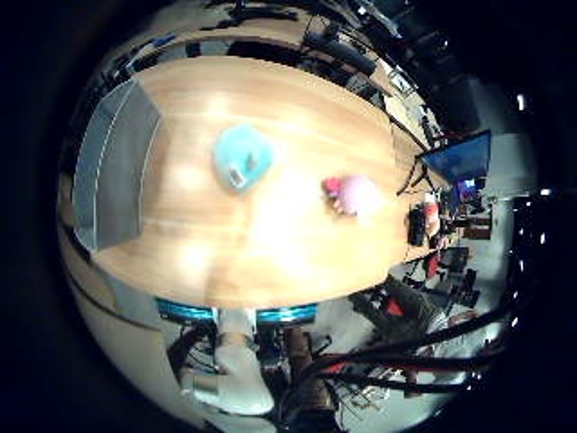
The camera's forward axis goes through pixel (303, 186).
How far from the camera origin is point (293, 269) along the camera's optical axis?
323 millimetres

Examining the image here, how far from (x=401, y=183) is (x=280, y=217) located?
0.607 metres

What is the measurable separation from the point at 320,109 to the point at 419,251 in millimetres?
947

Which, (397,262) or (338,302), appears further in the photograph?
(338,302)

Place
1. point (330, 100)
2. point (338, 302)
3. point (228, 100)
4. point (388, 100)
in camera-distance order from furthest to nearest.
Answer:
1. point (338, 302)
2. point (388, 100)
3. point (330, 100)
4. point (228, 100)

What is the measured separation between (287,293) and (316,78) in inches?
27.04

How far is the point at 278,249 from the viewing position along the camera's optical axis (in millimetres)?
314

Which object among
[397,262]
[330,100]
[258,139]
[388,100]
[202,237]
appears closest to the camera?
[258,139]

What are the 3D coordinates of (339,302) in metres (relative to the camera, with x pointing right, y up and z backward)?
(0.443, -1.153, -1.279)

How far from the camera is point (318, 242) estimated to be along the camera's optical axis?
13.81 inches

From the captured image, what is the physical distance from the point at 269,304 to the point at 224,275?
140mm

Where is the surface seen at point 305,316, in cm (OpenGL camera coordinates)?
(1.8, -43.2, -40.7)

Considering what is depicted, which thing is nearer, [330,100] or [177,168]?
[177,168]

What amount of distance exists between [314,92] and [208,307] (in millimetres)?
766

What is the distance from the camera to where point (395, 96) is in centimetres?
62.7

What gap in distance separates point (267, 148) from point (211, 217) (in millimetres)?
191

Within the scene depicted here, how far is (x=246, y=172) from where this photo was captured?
0.221 meters

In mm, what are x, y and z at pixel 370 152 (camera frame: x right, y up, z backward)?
(250, 170, -438)

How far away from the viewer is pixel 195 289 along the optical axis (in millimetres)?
236

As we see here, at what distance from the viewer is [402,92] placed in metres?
0.658

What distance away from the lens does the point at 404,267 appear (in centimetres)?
166.5

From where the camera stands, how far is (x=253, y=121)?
305 mm

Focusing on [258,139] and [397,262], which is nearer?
[258,139]
